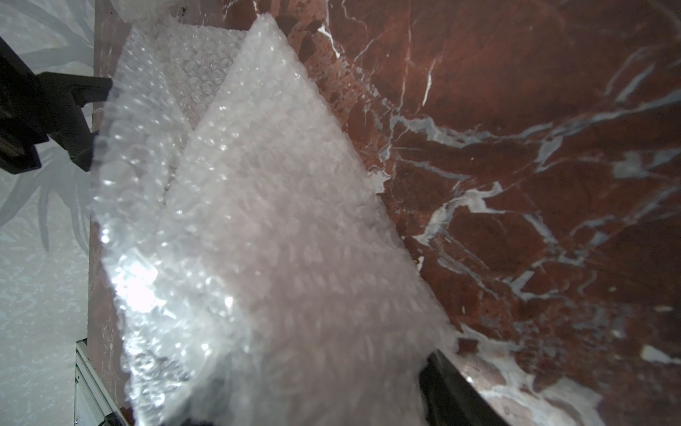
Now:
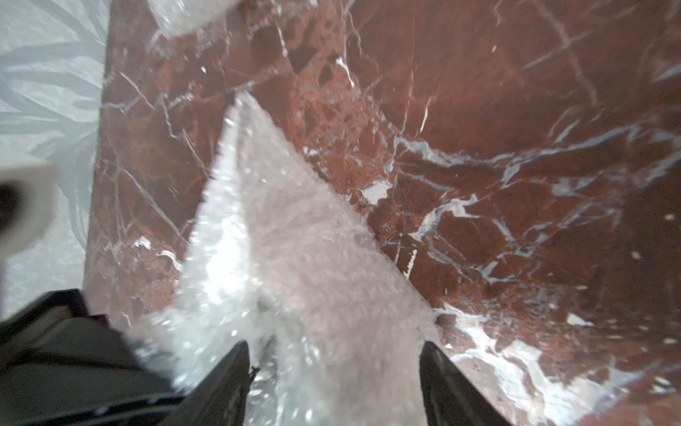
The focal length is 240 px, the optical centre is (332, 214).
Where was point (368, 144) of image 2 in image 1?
[359, 127]
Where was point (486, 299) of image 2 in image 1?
[519, 321]
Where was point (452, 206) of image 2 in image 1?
[468, 199]
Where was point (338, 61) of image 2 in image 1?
[320, 29]
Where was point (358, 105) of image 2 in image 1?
[346, 81]
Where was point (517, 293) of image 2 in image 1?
[563, 314]
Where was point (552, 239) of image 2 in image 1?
[614, 239]
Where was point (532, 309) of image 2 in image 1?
[586, 336]
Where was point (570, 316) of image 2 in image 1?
[646, 349]
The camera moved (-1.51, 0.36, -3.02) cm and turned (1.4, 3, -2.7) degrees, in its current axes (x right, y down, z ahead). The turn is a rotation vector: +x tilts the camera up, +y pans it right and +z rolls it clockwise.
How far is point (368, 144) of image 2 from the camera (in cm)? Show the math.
Same point in image 1: (359, 127)
Lens distortion: small
Corrected for the turn = (359, 127) rotated by (-1.4, -3, 2.7) degrees = (350, 135)
Parallax in x = 350 − 368 = -18 px
Pixels from centre = 350 − 332 = 18 px
Depth = (focal length × move right − pixels from centre × move ahead) ÷ parallax = (240 × (-1.51) − 18 × (-3.02)) ÷ (-18) = (-362.4 − (-54.36)) ÷ (-18) = -308.04 ÷ (-18) = 17.1 cm
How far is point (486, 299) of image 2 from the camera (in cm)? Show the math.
Same point in image 1: (519, 321)
Lens distortion: small, but non-square pixels can throw off triangulation
Estimated depth ≈ 13.3 cm
